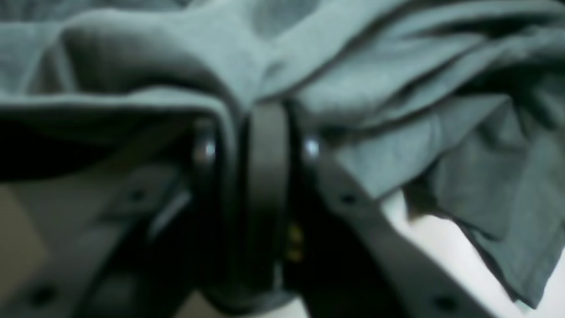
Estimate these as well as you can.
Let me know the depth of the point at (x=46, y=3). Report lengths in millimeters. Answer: 184
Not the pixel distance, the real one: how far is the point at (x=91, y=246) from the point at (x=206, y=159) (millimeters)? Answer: 32
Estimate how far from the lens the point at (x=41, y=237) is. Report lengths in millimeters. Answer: 208
